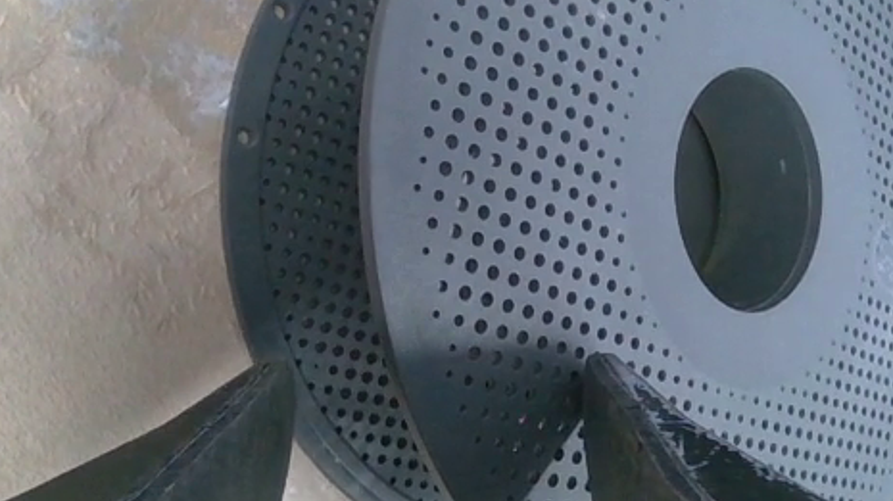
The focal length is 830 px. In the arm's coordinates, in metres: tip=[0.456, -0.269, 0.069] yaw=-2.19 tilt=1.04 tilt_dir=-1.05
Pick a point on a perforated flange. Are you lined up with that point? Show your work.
Perforated flange: pixel (310, 319)
Where the gripper would land if lowered vertically: (439, 371)
Gap right in the picture ≈ -0.002 m
Gap up in the picture ≈ 0.007 m
Picture right, in the arm's axes = (cos(yaw), sin(yaw)) = (cos(-2.19), sin(-2.19)) = (-0.580, -0.814)
Picture up, in the arm's axes = (-sin(yaw), cos(yaw)) = (0.814, -0.580)
Move = gap right * picture right + gap up * picture up = -0.002 * (-0.580, -0.814) + 0.007 * (0.814, -0.580) = (0.007, -0.002) m
Target = tip + move = (0.456, -0.269) + (0.007, -0.002) = (0.463, -0.271) m
Distance to move = sqrt(0.007^2 + (-0.002)^2) = 0.007 m
Lined up (within 0.02 m)? 0.007 < 0.02, so yes
